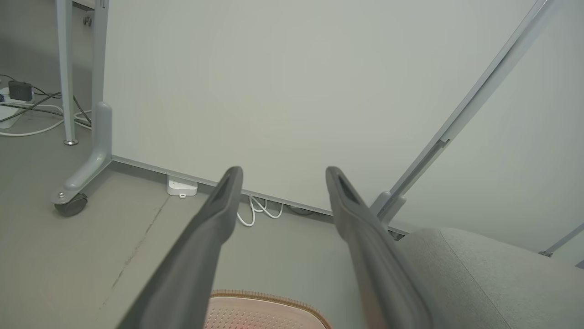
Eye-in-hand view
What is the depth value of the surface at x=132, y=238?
Approximately 0.571 m.
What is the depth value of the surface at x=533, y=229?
Approximately 1.079 m.
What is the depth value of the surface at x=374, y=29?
Approximately 0.550 m.
